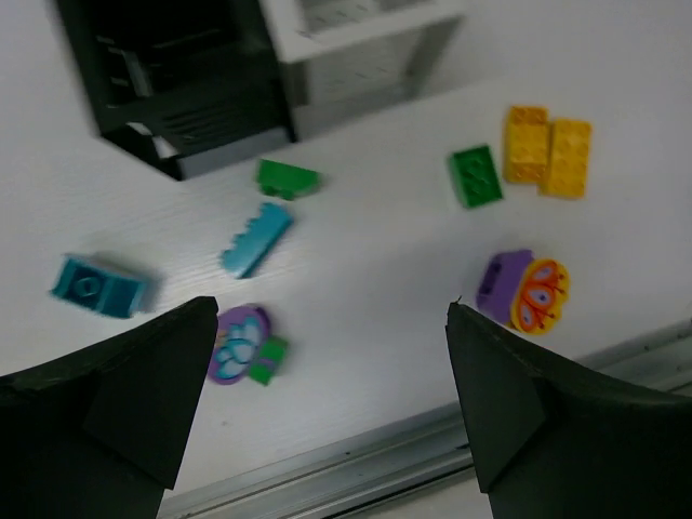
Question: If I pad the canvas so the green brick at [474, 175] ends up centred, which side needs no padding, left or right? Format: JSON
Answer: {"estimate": "left"}

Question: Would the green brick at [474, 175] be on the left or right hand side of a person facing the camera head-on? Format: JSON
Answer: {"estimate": "left"}

